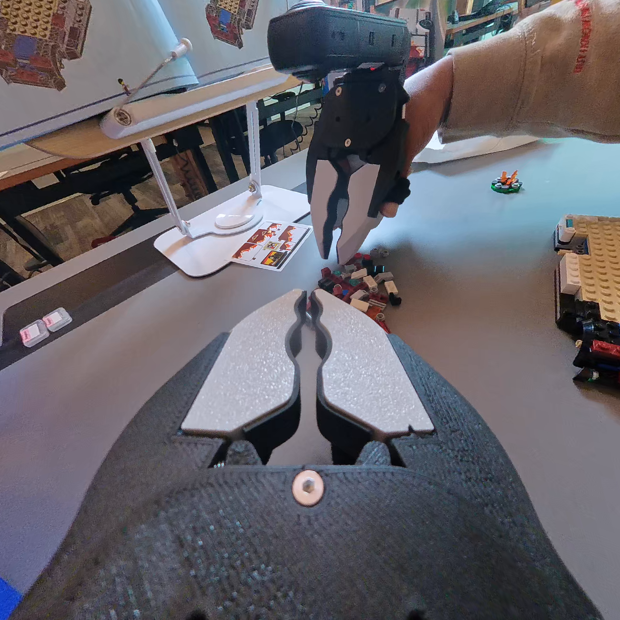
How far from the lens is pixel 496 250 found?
262mm

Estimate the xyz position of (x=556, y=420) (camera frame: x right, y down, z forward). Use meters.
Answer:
(0.145, 0.065, 0.153)

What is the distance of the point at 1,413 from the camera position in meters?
0.226

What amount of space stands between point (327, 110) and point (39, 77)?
0.212 metres

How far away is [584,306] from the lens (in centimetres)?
17.9

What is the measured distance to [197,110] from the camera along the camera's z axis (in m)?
0.253

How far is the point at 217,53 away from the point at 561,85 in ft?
1.004

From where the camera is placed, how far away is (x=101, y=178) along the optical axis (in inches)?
59.38

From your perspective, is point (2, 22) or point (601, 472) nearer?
point (601, 472)

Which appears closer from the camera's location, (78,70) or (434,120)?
(78,70)

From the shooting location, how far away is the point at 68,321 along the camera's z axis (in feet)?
0.981

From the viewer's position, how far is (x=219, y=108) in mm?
273

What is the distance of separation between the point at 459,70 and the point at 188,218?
0.406 meters

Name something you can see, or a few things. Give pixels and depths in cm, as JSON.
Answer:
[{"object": "partly built model", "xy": [590, 282], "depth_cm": 19.1}, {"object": "grey table", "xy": [510, 387], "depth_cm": 17.0}, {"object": "beige sleeve", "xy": [536, 67], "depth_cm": 20.8}]

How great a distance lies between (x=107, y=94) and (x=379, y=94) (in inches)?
8.41

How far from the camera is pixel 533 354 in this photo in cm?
18.3

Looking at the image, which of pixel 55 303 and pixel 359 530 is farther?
pixel 55 303

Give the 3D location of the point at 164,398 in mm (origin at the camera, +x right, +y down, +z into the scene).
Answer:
(-40, 24, 71)
